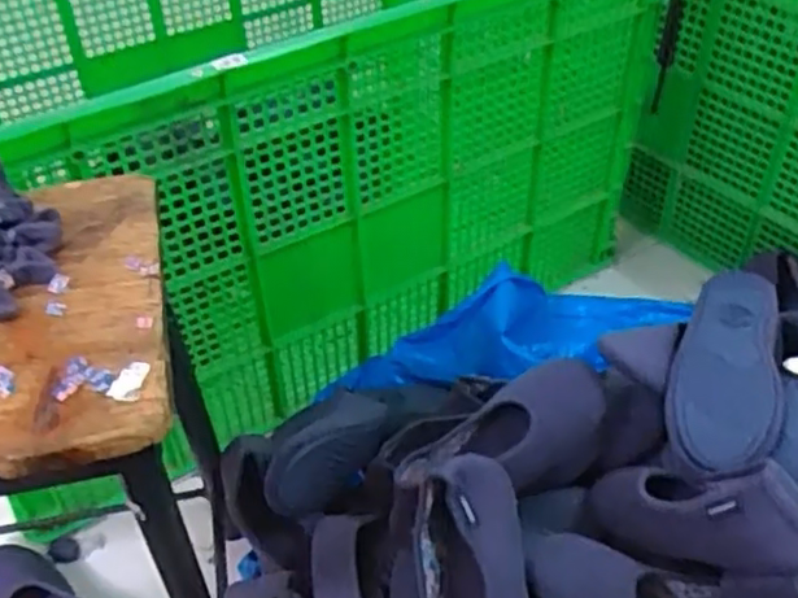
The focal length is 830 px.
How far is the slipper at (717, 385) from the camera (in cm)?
81.3
